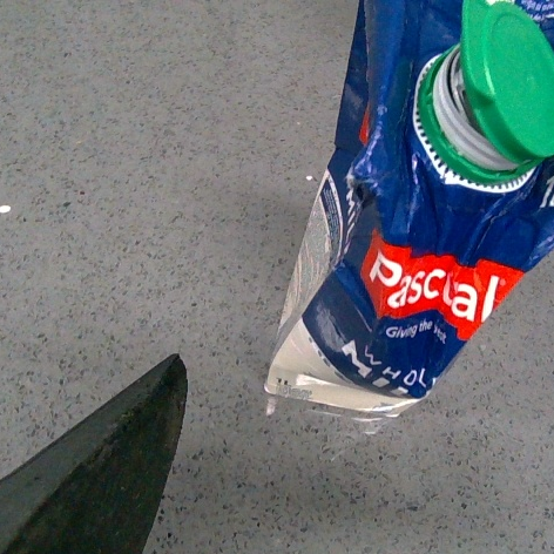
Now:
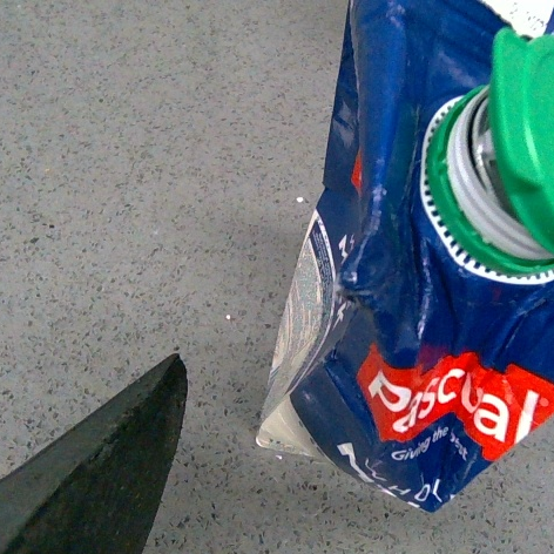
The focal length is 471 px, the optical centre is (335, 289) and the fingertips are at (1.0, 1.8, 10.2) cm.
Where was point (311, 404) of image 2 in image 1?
[321, 314]
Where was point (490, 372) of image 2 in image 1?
[464, 268]
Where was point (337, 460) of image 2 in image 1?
[341, 365]
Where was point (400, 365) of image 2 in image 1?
[394, 243]
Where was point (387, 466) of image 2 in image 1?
[383, 345]
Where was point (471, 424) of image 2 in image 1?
[449, 313]
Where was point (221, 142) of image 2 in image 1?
[237, 123]
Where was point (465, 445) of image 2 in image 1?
[444, 331]
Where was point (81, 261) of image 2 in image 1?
[109, 224]
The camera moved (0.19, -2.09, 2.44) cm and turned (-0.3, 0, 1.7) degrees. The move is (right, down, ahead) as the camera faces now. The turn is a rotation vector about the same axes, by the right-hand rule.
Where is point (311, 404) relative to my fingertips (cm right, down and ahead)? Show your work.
In image 1: (321, 314)
Lens distortion: small
With the camera's turn undone = (321, 314) rotated by (0.3, 0, -1.7) degrees = (322, 312)
Shift in y = 312 − 404 = -92 px
Pixels from centre = 312 − 289 = 23 px
Depth = (focal length × move down − pixels from centre × move ahead) ÷ shift = (471 × (-2.09) − 23 × 2.44) ÷ (-92) = (-984.39 − 56.12) ÷ (-92) = -1040.51 ÷ (-92) = 11.3 cm
Right of the camera = (x − centre x) × depth ÷ focal length = (311 − 335) × 11.3 ÷ 471 = -0.6 cm
Down from the camera = (y − centre y) × depth ÷ focal length = (404 − 289) × 11.3 ÷ 471 = 2.8 cm
From the fingertips = (right, down, depth) − fingertips = (-0.6, 2.8, 11.3) − (1.0, 1.8, 10.2) = (-1.6, 1.0, 1.1) cm
Would closing now pinch that exact spot? maybe
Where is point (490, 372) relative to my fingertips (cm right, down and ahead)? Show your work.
In image 1: (464, 268)
Lens distortion: small
With the camera's turn undone = (464, 268) rotated by (0.3, 0, -1.7) degrees = (463, 262)
Shift in y = 262 − 372 = -110 px
Pixels from centre = 262 − 289 = -27 px
Depth = (focal length × move down − pixels from centre × move ahead) ÷ shift = (471 × (-2.09) − (-27) × 2.44) ÷ (-110) = (-984.39 − (-65.88)) ÷ (-110) = -918.51 ÷ (-110) = 8.4 cm
Right of the camera = (x − centre x) × depth ÷ focal length = (490 − 335) × 8.4 ÷ 471 = 2.8 cm
Down from the camera = (y − centre y) × depth ÷ focal length = (372 − 289) × 8.4 ÷ 471 = 1.5 cm
From the fingertips = (right, down, depth) − fingertips = (2.8, 1.5, 8.4) − (1.0, 1.8, 10.2) = (1.8, -0.3, -1.8) cm
Would closing now pinch that exact spot? maybe
